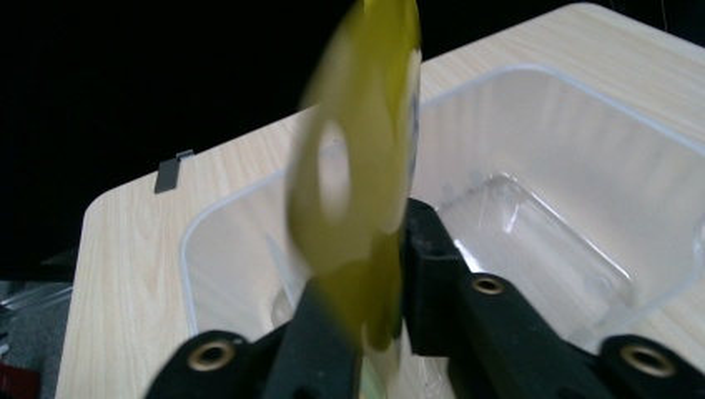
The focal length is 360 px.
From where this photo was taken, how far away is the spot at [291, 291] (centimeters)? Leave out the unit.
25.3
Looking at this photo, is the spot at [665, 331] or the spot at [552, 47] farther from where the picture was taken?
spot at [552, 47]
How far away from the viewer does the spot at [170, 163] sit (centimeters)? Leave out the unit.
37.5
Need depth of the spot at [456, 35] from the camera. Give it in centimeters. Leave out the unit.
96.9
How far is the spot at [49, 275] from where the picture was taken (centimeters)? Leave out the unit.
103.1
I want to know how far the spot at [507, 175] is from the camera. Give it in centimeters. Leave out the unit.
27.7
